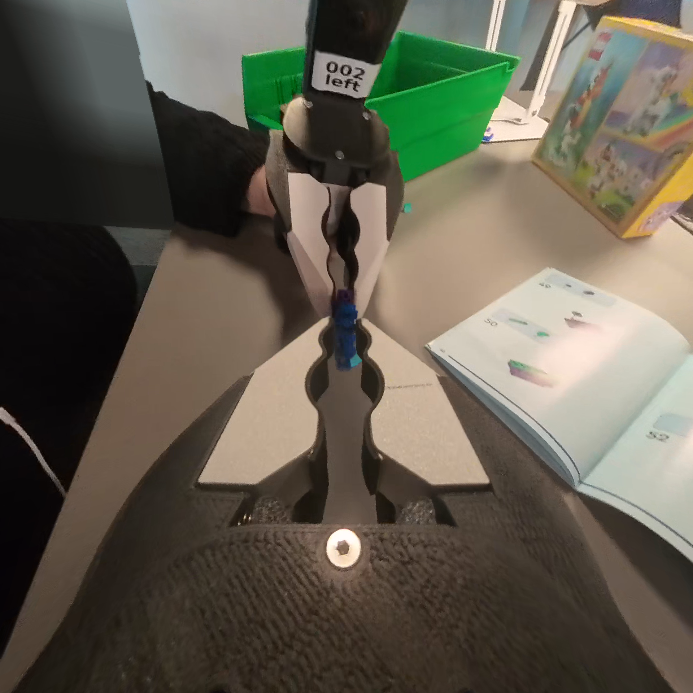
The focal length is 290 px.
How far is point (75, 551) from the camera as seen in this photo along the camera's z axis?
5.96 inches

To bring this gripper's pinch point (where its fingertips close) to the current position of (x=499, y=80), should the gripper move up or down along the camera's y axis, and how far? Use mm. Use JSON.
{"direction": "up", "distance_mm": 322}

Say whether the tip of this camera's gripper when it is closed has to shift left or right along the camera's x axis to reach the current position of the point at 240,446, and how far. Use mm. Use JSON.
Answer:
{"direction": "left", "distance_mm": 26}

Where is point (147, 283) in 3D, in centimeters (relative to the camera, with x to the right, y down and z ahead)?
(-29.4, -9.4, 43.0)

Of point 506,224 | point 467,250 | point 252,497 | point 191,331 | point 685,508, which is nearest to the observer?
point 252,497

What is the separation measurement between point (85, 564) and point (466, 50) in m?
0.648

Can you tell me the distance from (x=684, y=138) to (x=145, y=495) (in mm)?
451

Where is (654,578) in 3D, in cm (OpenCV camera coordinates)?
(15.9, 12.0, 15.0)

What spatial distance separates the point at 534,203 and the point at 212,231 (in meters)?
0.384

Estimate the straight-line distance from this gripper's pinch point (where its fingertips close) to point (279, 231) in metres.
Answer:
0.094

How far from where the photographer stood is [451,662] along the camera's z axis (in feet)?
0.127

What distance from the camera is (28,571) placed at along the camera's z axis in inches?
7.39

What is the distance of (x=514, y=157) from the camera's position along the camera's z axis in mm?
436

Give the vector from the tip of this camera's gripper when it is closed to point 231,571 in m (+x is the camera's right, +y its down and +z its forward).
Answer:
(-0.018, 0.050, -0.106)

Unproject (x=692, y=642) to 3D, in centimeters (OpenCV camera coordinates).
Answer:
(16.3, 13.9, 13.7)

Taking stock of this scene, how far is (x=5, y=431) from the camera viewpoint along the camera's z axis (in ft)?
0.542

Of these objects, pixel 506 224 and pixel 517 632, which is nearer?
pixel 517 632

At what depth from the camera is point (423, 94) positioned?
0.979ft

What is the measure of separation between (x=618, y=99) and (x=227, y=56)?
8.828ft

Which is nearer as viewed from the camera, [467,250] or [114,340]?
[114,340]

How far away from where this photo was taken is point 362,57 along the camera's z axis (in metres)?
0.167

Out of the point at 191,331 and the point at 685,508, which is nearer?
the point at 685,508

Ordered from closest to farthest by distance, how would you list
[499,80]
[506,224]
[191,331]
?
1. [191,331]
2. [506,224]
3. [499,80]

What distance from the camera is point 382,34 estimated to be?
0.152 metres

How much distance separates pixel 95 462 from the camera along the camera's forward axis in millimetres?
177

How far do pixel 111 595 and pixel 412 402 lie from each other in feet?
0.241

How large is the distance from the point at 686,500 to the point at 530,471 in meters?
0.167
